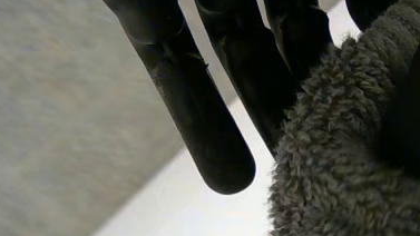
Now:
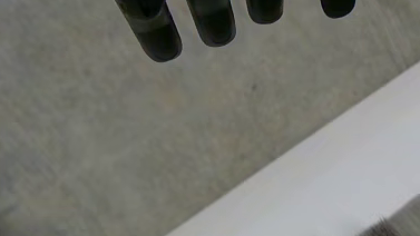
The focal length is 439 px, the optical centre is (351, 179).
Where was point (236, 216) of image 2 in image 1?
[165, 204]
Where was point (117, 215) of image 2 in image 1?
[37, 225]
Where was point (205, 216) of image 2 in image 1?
[132, 209]
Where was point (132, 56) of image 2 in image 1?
[13, 58]
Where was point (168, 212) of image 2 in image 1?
[92, 211]
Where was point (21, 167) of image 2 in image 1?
out of view
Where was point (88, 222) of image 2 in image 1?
out of view
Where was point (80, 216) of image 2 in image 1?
out of view
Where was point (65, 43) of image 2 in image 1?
out of view
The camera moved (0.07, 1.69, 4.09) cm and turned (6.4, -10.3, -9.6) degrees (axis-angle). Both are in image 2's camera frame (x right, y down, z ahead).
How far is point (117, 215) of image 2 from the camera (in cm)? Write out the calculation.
Same point in image 1: (37, 225)
Lens distortion: too large to triangulate
Estimated depth ≈ 57.1 cm
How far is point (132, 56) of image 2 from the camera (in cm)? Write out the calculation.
Same point in image 1: (13, 58)
Lens distortion: too large to triangulate
Estimated depth ≈ 53.6 cm
